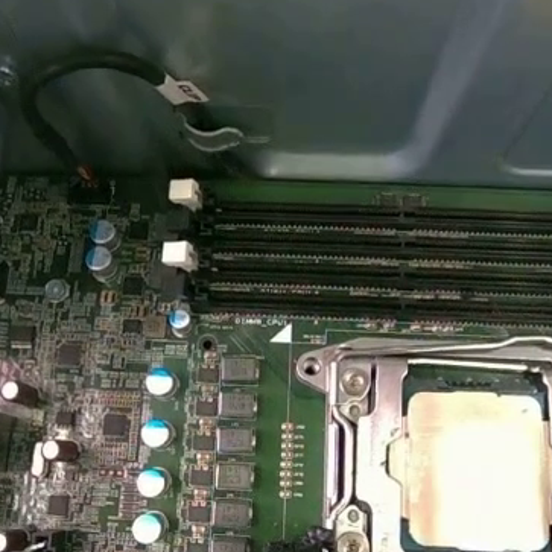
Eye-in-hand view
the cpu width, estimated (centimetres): 4.5
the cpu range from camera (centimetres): 17.0
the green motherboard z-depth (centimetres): 18.5
